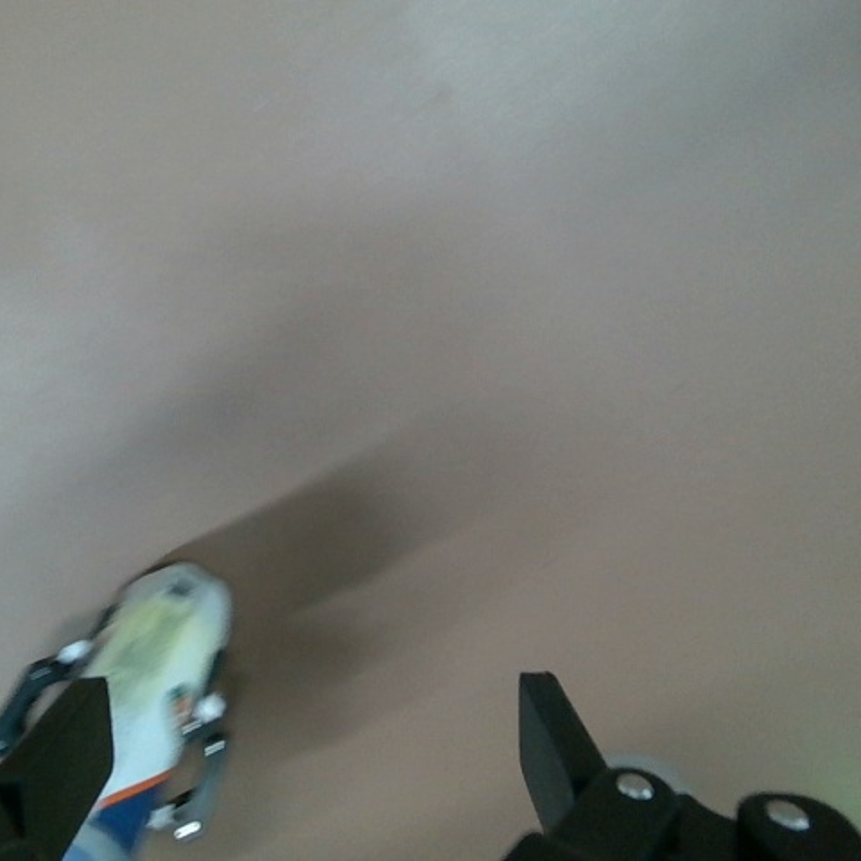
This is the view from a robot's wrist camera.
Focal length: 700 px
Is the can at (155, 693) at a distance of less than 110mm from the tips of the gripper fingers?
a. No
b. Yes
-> a. No
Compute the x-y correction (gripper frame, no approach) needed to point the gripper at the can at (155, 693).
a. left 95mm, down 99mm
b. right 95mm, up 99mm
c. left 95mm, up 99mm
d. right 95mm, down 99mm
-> a. left 95mm, down 99mm
